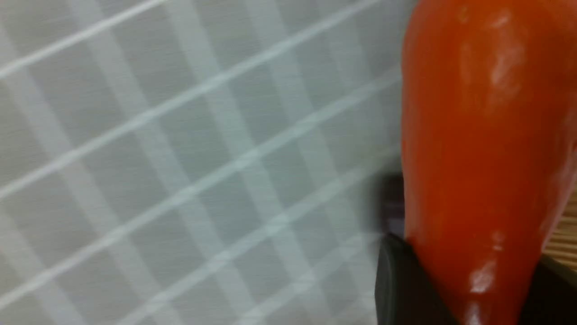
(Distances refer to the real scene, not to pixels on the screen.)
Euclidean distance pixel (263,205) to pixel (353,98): 8.4 cm
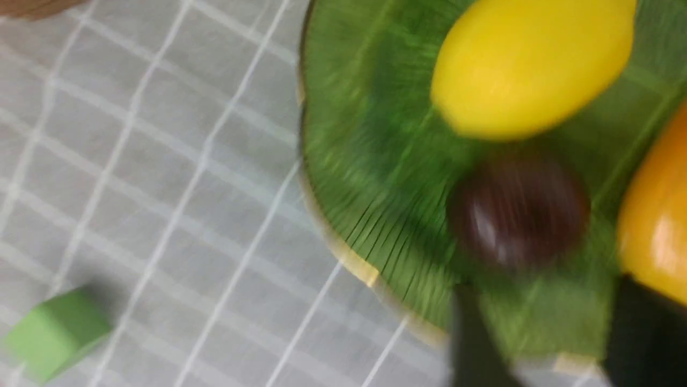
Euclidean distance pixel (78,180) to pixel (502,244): 24.8 cm
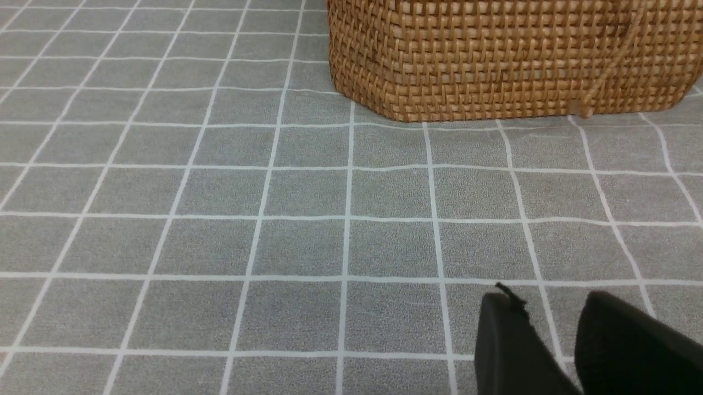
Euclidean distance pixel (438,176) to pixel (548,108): 9.4 cm
